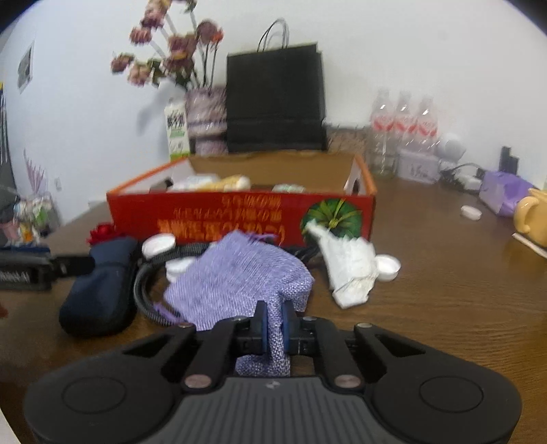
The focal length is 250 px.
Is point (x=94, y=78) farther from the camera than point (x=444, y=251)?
yes
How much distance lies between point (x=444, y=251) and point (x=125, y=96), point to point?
Straight line: 116.5 cm.
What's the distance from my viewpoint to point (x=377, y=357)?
Point (x=377, y=357) sits about 6.6 cm away.
